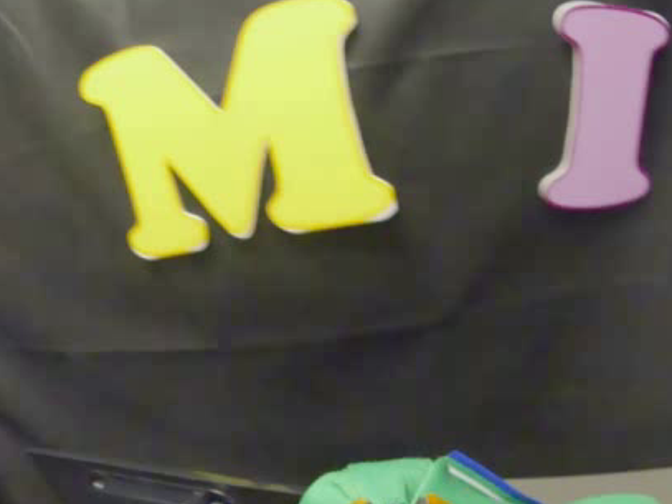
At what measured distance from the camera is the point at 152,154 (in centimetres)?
63.5

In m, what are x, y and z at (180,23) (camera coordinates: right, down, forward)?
(-0.195, -0.316, 0.569)

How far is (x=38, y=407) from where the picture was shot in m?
0.89

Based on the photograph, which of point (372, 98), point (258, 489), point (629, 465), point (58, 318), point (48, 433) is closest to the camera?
point (258, 489)

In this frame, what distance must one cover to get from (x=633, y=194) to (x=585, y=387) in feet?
1.03

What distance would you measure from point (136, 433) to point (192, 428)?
13.3cm

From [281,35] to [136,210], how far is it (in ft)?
1.03

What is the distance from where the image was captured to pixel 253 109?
59.2 cm

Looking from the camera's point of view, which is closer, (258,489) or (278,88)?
(258,489)

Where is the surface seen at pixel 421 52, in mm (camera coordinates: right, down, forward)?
(86, -251, 536)

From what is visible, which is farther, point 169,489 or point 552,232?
point 552,232

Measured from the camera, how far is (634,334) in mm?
612

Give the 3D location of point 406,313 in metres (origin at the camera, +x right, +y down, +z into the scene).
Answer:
(0.089, 0.088, 0.667)

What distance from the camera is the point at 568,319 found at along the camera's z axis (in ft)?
2.06

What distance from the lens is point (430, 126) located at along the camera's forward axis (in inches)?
22.37

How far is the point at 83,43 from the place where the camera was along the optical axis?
59.7 cm

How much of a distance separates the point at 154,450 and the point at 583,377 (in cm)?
75.0

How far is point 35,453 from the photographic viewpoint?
476mm

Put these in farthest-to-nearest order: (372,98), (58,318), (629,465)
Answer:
1. (58,318)
2. (629,465)
3. (372,98)

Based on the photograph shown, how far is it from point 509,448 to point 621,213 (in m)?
0.44

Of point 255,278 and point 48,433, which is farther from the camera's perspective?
point 48,433

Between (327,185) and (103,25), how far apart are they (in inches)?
15.50

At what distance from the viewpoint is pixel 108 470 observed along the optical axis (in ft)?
1.47
